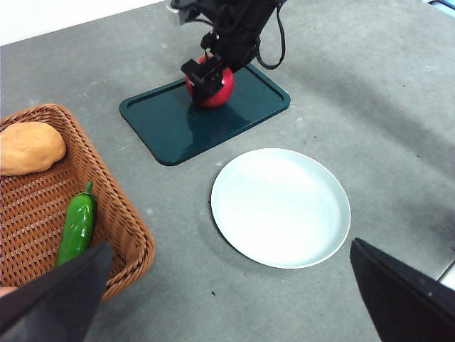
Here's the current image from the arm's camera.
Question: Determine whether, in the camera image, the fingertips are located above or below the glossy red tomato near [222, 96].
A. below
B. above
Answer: A

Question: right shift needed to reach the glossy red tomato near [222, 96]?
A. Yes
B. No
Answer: B

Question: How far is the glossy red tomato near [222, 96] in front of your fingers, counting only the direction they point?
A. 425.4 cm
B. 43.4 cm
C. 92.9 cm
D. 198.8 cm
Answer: B

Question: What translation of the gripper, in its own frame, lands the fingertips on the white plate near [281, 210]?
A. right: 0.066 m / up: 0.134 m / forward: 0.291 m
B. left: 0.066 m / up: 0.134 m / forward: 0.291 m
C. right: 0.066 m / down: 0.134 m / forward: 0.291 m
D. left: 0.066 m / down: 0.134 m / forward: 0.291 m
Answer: C

